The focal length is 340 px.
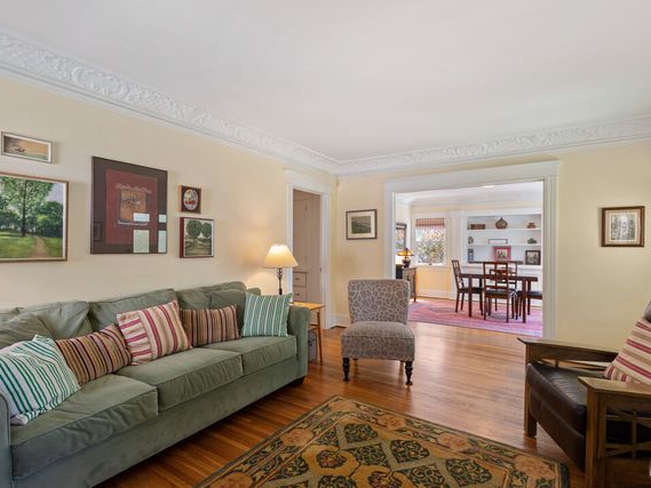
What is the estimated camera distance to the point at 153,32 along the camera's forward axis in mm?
2159

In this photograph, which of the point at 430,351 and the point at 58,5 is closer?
the point at 58,5

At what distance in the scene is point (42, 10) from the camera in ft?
6.51

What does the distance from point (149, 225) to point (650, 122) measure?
16.1ft

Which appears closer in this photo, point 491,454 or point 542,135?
point 491,454

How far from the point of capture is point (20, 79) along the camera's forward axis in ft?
7.82

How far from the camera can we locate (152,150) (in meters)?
3.11

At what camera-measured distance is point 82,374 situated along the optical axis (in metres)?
2.10

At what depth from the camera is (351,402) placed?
2794 mm

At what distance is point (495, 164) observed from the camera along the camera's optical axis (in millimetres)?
4243

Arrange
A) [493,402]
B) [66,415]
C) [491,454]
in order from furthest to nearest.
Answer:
1. [493,402]
2. [491,454]
3. [66,415]

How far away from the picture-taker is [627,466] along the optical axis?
1569mm

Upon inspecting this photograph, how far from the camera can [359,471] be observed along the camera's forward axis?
195 cm

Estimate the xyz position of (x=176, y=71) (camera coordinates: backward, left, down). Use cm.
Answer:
(-263, 111, -130)

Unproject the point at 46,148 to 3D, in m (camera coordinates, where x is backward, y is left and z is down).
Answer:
(-2.48, 1.94, -0.67)

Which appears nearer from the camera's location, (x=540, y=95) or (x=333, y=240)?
(x=540, y=95)

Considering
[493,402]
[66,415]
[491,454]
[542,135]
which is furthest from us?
[542,135]

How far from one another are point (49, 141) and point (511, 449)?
12.2 feet

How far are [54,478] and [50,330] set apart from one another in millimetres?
969

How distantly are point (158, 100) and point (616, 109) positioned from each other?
164 inches

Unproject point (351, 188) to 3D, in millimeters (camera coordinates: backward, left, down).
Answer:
(-5409, -423, -884)

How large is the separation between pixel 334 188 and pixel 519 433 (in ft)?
13.2

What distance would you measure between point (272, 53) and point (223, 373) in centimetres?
221
